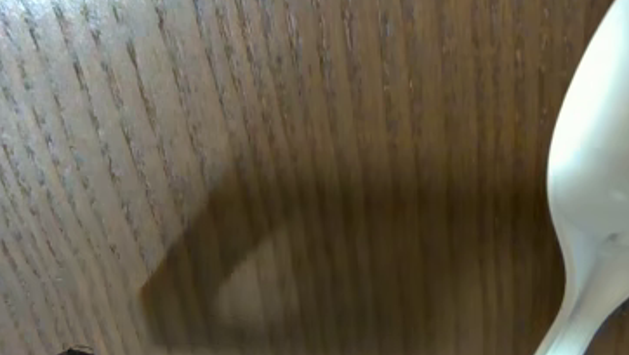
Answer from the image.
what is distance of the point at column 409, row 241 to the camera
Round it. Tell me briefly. Roughly 4 inches from the viewpoint.
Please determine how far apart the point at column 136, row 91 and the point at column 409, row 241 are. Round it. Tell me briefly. 2 inches or so.
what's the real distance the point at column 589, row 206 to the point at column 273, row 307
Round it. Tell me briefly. Close to 2 inches.
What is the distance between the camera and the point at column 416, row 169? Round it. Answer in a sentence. It's about 4 inches away.
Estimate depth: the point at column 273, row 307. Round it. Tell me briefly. Estimated at 4 inches.
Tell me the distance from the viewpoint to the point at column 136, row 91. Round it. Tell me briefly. Estimated at 3 inches.
